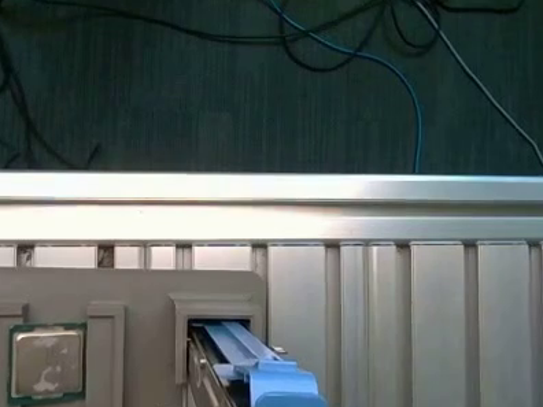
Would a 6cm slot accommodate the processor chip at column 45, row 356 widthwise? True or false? True.
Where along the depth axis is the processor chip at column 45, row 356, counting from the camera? 25.5cm.
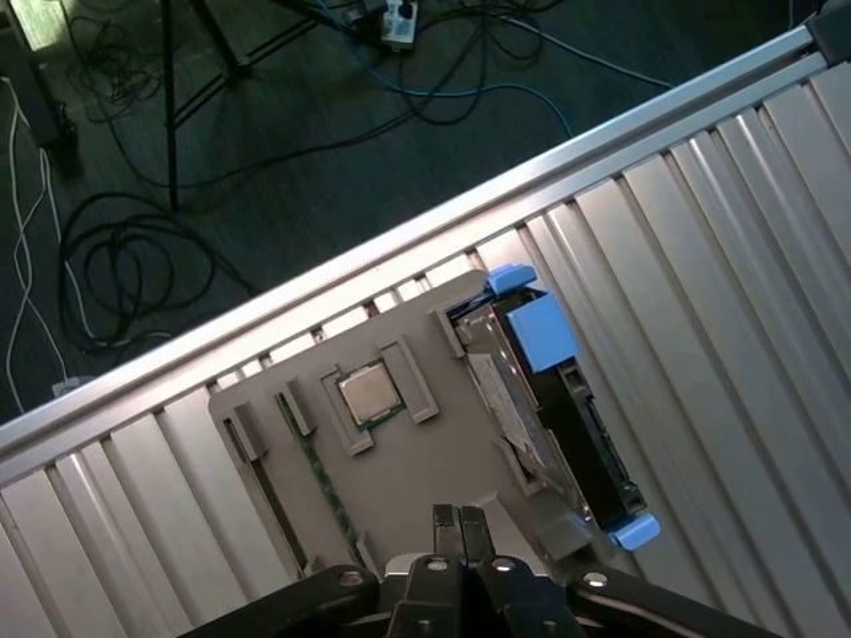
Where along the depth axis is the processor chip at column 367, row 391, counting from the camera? 34.2cm.
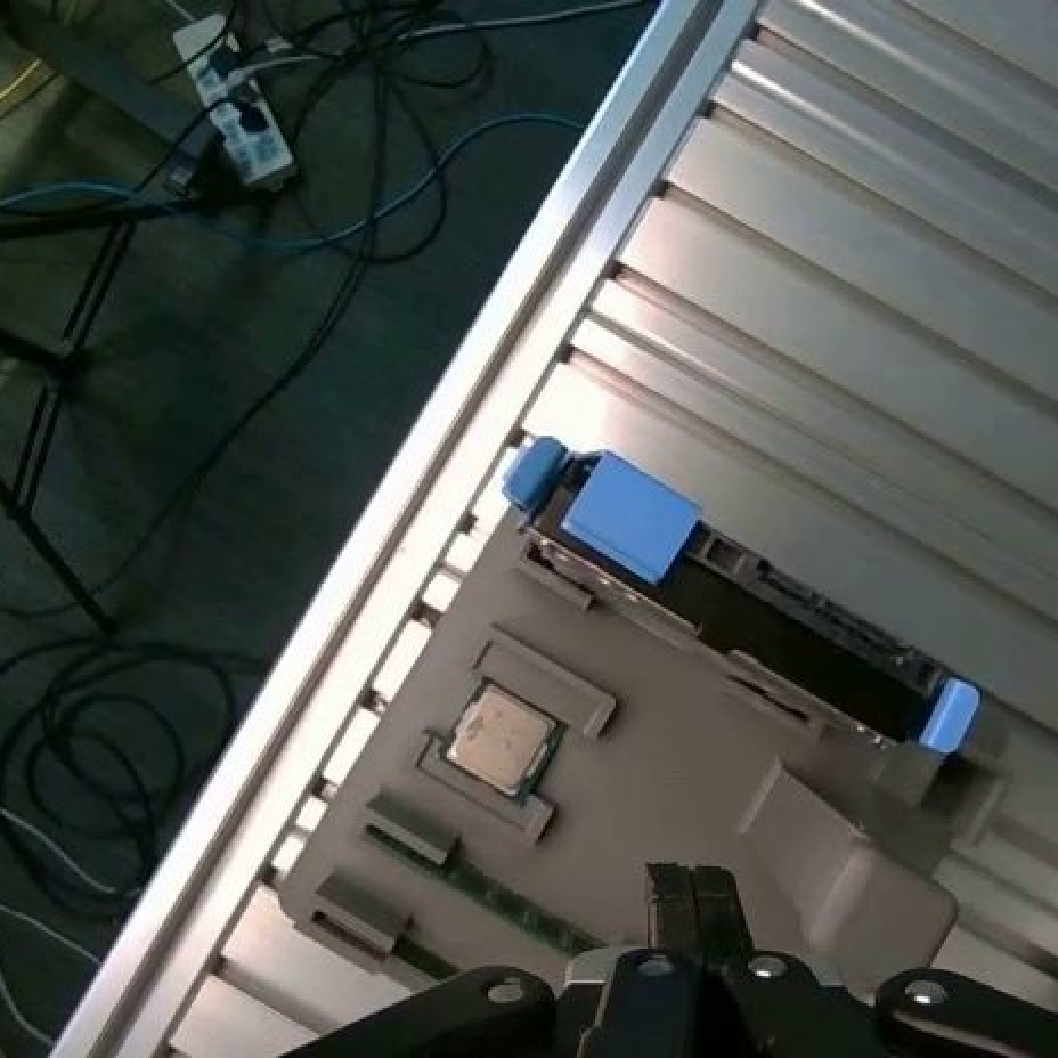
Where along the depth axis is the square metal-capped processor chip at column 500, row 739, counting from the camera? 34.2cm.
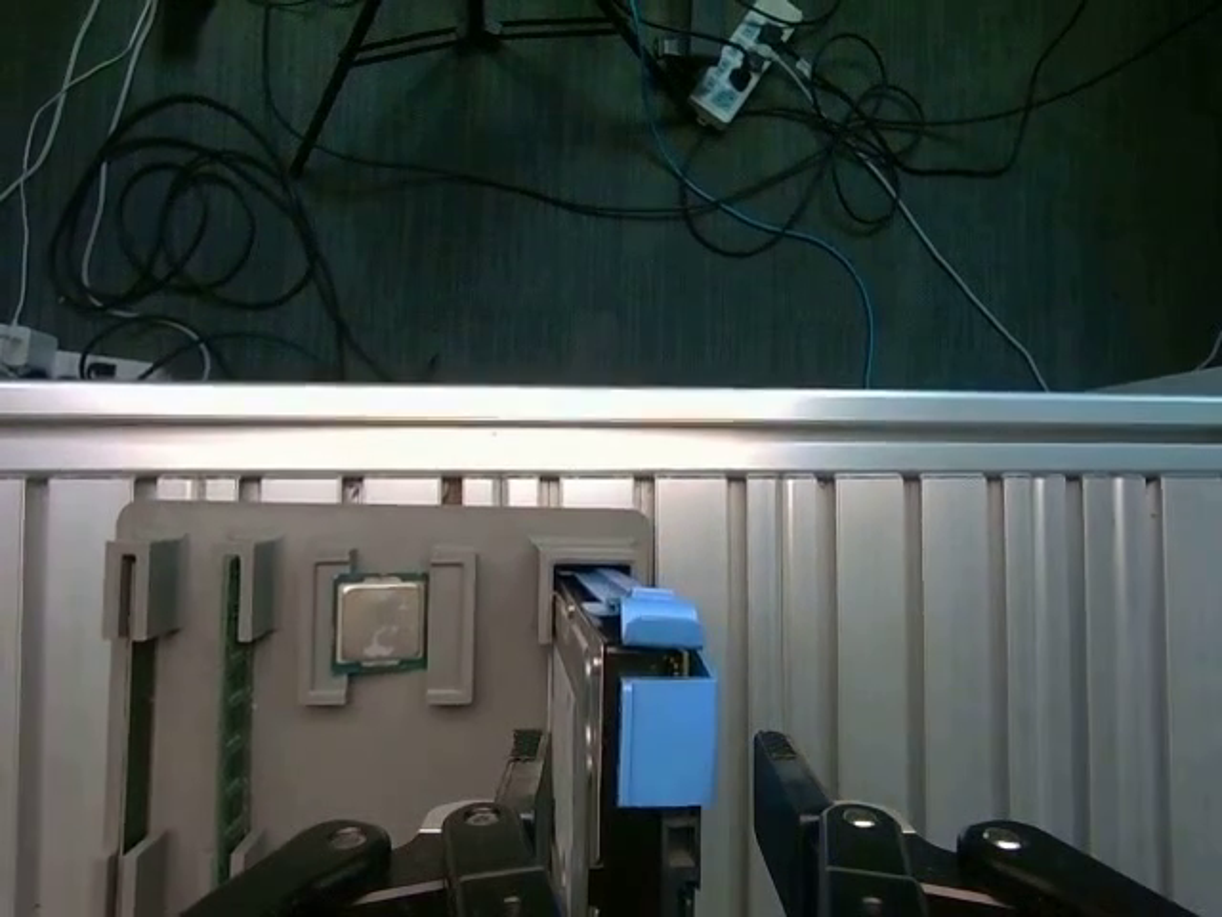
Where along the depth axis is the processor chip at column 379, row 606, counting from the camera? 28.7cm.
